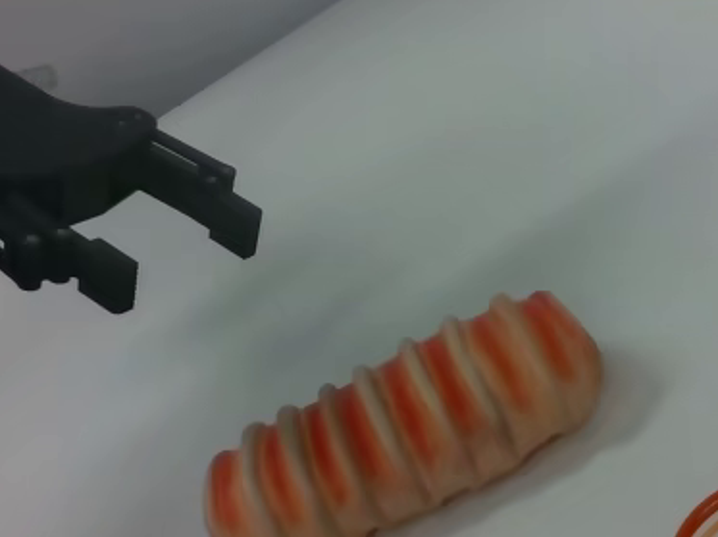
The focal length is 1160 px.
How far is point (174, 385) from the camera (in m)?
0.54
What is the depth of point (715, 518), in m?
0.33
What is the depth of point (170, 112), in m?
0.90
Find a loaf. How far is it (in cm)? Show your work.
Position in the image: (424, 428)
Edges: (213, 535), (590, 338)
Size in the image = √((590 − 213)² + (535 − 338)²) = 425 px
Real size ≈ 14.0 cm
Distance from the camera = focal length × real size ÷ size in the image = 1160 × 14.0 ÷ 425 = 38.2 cm
